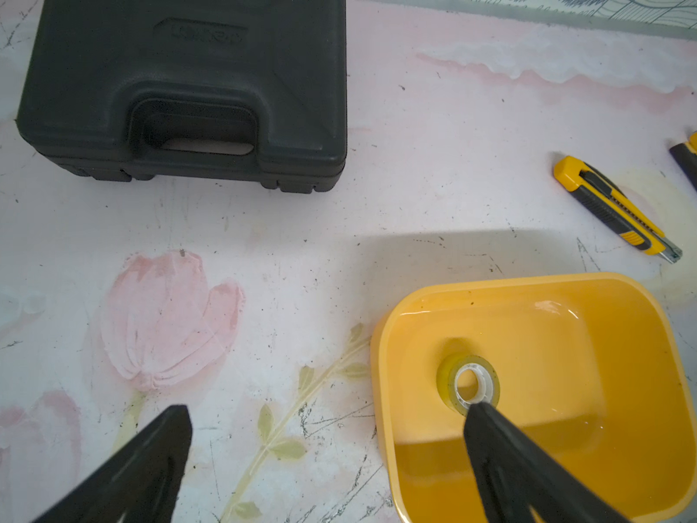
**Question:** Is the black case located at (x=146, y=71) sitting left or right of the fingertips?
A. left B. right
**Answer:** A

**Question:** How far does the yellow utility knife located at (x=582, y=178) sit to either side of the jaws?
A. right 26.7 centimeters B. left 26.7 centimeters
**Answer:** A

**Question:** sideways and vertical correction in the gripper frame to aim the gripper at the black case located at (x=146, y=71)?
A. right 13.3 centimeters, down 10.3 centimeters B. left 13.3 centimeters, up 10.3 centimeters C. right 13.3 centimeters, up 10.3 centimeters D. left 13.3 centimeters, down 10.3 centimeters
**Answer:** B

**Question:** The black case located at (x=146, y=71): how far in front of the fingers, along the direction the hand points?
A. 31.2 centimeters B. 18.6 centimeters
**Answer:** B

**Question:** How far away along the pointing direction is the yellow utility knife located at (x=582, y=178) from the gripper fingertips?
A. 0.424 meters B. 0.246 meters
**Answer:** B

